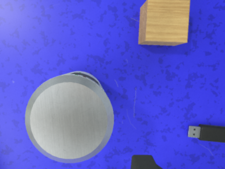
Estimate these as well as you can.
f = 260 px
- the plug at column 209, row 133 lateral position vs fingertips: 149 mm right.
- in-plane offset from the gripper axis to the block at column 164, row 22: 91 mm right, 49 mm up.
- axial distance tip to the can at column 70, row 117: 43 mm.
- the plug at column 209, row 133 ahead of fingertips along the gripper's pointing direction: 148 mm.
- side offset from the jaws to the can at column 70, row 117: 7 mm right.
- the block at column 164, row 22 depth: 238 mm.
